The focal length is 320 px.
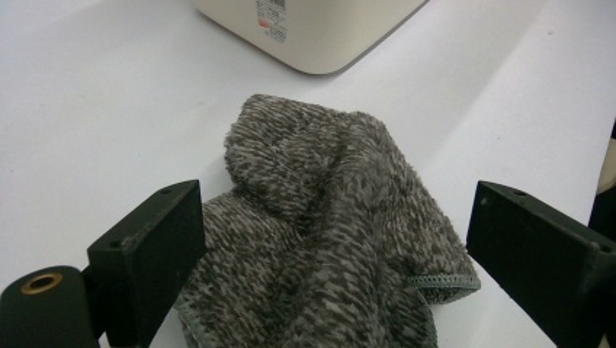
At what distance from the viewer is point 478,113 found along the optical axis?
0.785ft

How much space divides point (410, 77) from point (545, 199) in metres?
0.13

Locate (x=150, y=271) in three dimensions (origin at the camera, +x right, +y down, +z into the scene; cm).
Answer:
(-3.4, 2.1, 6.7)

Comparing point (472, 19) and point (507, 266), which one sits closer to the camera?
point (507, 266)

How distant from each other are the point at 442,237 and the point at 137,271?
123 mm

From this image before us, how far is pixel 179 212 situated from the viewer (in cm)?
8.0

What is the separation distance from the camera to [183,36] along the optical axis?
27.3 cm

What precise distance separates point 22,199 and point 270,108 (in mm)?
160

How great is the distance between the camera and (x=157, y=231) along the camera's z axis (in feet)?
0.23

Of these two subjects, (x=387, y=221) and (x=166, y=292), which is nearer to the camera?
(x=166, y=292)

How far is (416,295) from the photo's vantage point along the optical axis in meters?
0.11

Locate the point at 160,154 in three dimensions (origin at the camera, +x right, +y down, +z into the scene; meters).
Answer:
(-0.097, -0.013, 0.207)

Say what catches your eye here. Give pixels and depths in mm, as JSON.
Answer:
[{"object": "cloth", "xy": [327, 232], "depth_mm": 102}]

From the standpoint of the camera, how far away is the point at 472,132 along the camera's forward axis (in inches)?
9.00

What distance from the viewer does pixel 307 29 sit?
0.21 metres

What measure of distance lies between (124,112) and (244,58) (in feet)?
0.33

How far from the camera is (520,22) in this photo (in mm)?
306

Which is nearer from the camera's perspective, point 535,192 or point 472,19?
point 535,192
